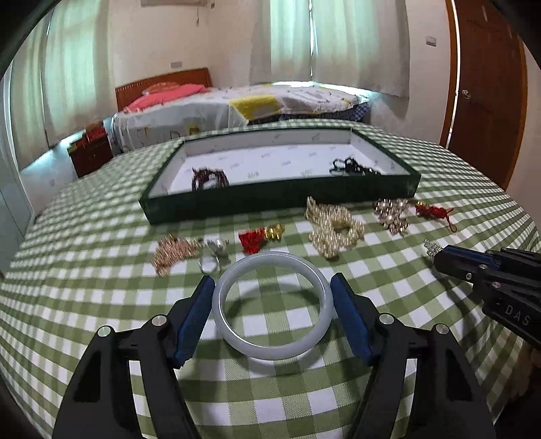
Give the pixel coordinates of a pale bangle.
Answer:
(272,306)

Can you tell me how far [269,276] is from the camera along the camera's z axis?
0.151 metres

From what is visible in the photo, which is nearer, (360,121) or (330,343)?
(330,343)

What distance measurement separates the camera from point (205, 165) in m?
0.309

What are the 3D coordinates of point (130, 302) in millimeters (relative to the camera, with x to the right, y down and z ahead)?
(-114, 61, 129)

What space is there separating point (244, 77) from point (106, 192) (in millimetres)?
2451

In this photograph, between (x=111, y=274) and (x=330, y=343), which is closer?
(x=330, y=343)

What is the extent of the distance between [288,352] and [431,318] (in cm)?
11.0

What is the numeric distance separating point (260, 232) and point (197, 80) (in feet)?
9.855

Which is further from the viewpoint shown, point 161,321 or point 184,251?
point 184,251

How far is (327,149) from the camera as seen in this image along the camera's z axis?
34.8 centimetres

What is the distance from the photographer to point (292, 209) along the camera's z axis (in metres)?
0.214

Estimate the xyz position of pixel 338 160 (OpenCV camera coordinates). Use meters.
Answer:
(0.105, -0.105, 0.311)

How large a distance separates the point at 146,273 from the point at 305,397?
0.155 metres

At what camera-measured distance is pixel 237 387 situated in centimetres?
8.9

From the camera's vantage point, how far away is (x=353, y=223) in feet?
0.594

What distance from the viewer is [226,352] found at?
106 millimetres

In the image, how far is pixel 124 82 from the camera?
4.824 feet
